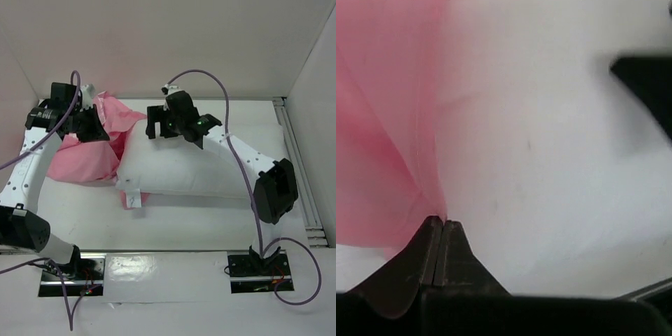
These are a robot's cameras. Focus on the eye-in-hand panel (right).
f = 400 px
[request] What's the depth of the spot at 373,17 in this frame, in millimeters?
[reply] About 252 mm.
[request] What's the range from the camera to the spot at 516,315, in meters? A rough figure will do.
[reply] The camera is 0.03 m from the spot at 516,315.
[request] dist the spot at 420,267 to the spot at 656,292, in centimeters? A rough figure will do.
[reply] It comes to 62 cm.
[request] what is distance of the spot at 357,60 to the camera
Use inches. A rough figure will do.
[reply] Depth: 10 in.
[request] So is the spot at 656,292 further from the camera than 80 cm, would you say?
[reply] nope
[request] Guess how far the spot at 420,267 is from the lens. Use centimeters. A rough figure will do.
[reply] Close to 9 cm.
